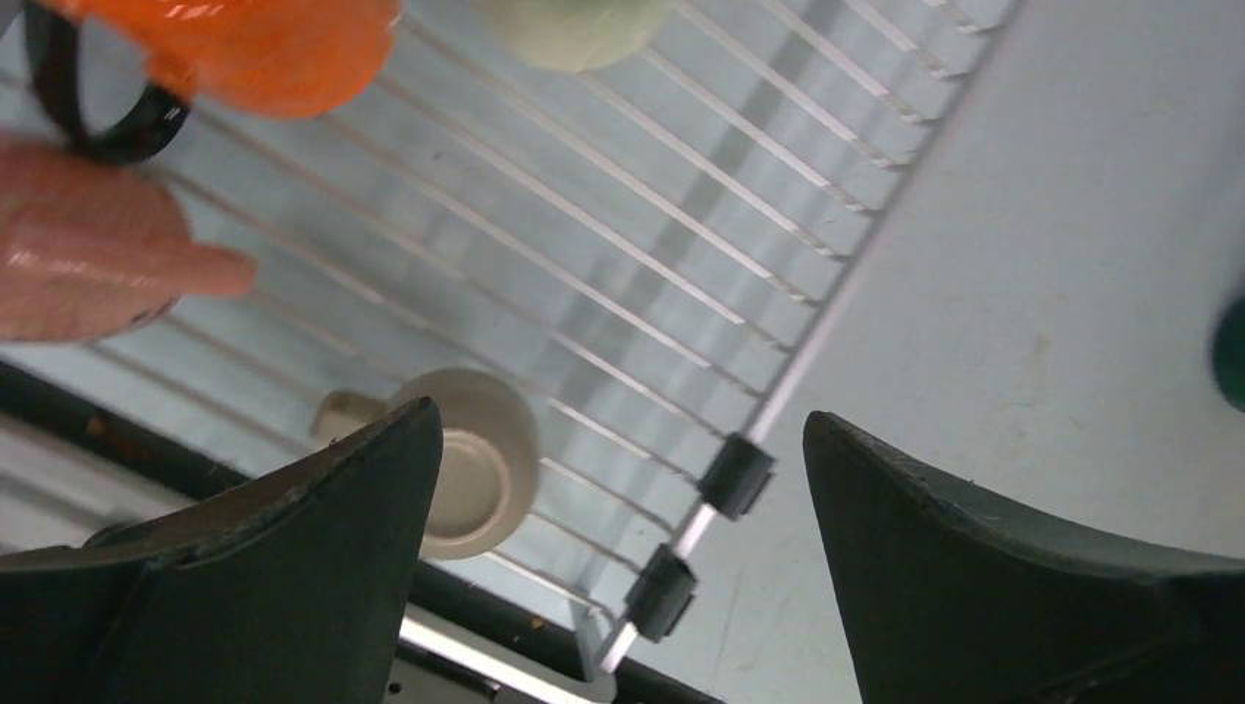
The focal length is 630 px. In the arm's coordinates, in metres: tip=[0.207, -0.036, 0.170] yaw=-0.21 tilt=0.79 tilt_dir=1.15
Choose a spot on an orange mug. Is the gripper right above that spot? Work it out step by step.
Orange mug: at (282, 57)
Spot straight below the gripper: (555, 354)
Error right in the picture ≈ -0.090 m
Error up in the picture ≈ 0.104 m
Picture right, in the arm's axes = (cos(yaw), sin(yaw)) = (cos(-0.21), sin(-0.21)) = (0.978, -0.208)
Picture up, in the arm's axes = (-sin(yaw), cos(yaw)) = (0.208, 0.978)
Move = error right × picture right + error up × picture up = -0.090 × (0.978, -0.208) + 0.104 × (0.208, 0.978) = (-0.066, 0.120) m
Target = tip + move = (0.207, -0.036) + (-0.066, 0.120) = (0.141, 0.084) m
Distance to move = √((-0.066)² + 0.120²) = 0.137 m
Lined up (within 0.02 m)? 0.137 ≥ 0.02, so no
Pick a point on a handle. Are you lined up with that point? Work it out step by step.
Handle: at (140, 135)
Spot straight below the gripper: (555, 354)
Error right in the picture ≈ -0.142 m
Error up in the picture ≈ 0.084 m
Picture right, in the arm's axes = (cos(yaw), sin(yaw)) = (cos(-0.21), sin(-0.21)) = (0.978, -0.208)
Picture up, in the arm's axes = (-sin(yaw), cos(yaw)) = (0.208, 0.978)
Move = error right × picture right + error up × picture up = -0.142 × (0.978, -0.208) + 0.084 × (0.208, 0.978) = (-0.121, 0.112) m
Target = tip + move = (0.207, -0.036) + (-0.121, 0.112) = (0.086, 0.076) m
Distance to move = √((-0.121)² + 0.112²) = 0.165 m
Lined up (within 0.02 m)? 0.165 ≥ 0.02, so no
